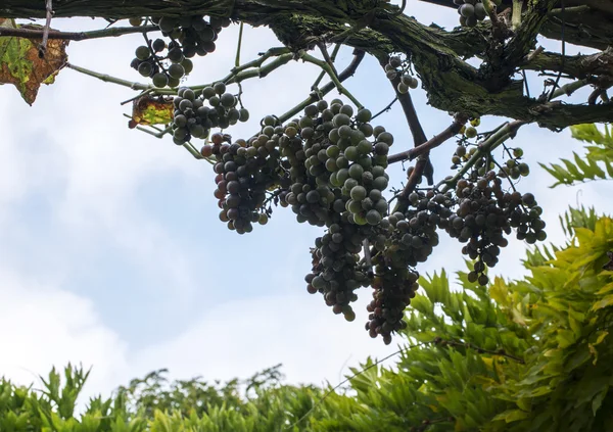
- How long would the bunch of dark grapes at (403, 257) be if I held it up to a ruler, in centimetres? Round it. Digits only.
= 15
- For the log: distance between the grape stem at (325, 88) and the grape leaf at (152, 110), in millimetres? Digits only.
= 187
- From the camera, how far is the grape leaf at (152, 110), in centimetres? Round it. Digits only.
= 103
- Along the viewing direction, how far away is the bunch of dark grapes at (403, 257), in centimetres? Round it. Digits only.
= 98
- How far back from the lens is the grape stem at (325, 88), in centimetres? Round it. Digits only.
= 95
